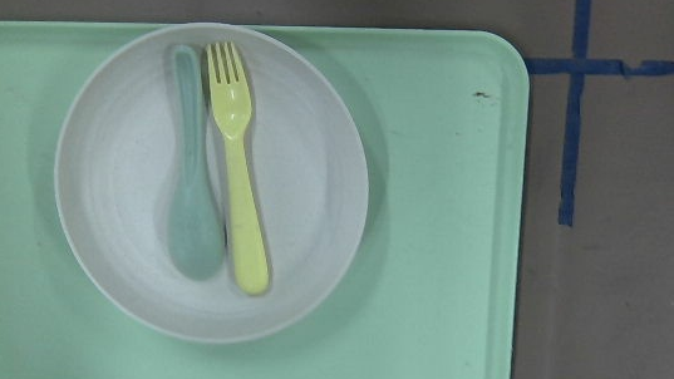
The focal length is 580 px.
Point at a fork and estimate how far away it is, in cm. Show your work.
Position in the image: (231, 102)
Opposite edges: (224, 43), (252, 294)
Apparent size = √((252 − 224)² + (294 − 43)²) = 253 px
Actual size ≈ 16.0 cm
Depth = focal length × actual size ÷ apparent size = 580 × 16.0 ÷ 253 = 36.7 cm
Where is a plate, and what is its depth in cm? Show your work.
Position in the image: (117, 167)
Opposite edges: (97, 69), (325, 297)
Apparent size = √((325 − 97)² + (297 − 69)²) = 322 px
Actual size ≈ 19.8 cm
Depth = focal length × actual size ÷ apparent size = 580 × 19.8 ÷ 322 = 35.7 cm
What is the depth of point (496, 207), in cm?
39.1
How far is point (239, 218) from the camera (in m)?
0.383
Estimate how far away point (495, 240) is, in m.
0.394
